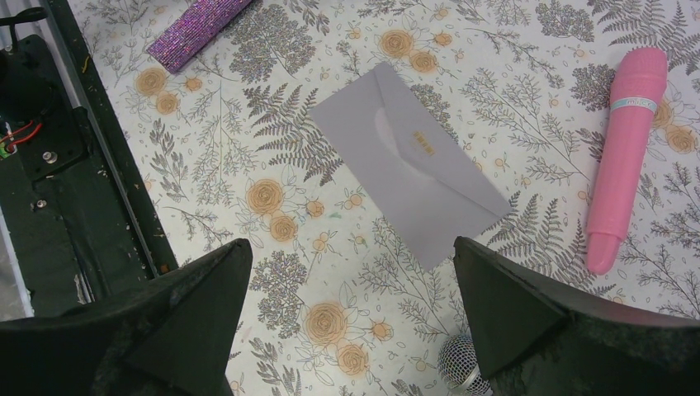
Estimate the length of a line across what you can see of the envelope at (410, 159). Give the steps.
Real size ≈ 10.8 cm
Opposite edges: (367, 192), (447, 133)
Size in pixels = √((447 − 367)² + (192 − 133)²) = 99 px
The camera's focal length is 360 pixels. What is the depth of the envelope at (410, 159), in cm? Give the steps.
Depth = focal length × real size / size in pixels = 360 × 10.8 / 99 = 39.3 cm
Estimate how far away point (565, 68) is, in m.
0.400
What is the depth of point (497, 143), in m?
0.382
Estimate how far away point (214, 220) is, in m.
0.383
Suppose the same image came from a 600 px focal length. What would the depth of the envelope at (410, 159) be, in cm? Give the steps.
Depth = focal length × real size / size in pixels = 600 × 10.8 / 99 = 65.5 cm
